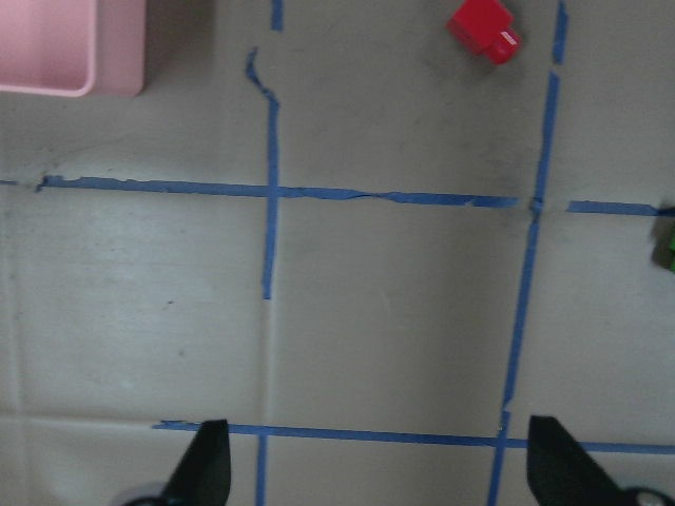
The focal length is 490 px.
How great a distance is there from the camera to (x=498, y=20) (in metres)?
0.380

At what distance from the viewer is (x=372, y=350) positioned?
1.556ft

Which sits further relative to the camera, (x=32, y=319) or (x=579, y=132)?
(x=32, y=319)

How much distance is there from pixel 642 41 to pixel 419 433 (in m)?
0.412

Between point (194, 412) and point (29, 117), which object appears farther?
point (194, 412)

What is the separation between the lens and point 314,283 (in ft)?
1.511

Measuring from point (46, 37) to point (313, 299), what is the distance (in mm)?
326

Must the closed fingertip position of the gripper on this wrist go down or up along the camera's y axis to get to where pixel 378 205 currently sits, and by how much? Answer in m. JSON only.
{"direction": "up", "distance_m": 0.101}

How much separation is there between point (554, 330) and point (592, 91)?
0.220m

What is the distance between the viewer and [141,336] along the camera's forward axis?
47.5cm

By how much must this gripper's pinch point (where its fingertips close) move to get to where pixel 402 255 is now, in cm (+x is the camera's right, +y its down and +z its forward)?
(4.3, -5.4, 29.4)

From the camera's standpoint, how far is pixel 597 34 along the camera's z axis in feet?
1.346

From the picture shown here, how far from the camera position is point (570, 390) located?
48.0 cm

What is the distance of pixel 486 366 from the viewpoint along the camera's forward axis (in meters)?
0.476

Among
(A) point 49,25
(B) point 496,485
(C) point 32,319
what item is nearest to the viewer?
(A) point 49,25

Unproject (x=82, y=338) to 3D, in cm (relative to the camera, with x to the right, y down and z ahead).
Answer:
(-25.6, 8.7, 47.6)

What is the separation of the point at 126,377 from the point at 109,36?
0.317m

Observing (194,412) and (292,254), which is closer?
(292,254)

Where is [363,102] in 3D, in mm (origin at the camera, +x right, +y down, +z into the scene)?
(17, -128, 425)

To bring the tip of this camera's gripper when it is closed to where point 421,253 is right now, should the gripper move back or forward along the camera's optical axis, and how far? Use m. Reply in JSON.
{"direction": "forward", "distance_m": 0.293}

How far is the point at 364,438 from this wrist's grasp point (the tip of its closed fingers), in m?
0.360

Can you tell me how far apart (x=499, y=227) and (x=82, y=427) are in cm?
46.0

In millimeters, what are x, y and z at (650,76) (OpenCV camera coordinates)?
(263, -149, 417)

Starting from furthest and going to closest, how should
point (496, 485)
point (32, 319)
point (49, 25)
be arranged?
1. point (496, 485)
2. point (32, 319)
3. point (49, 25)

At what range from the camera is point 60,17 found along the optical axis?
0.411 metres

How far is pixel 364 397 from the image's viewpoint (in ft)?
1.592

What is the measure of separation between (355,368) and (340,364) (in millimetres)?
16
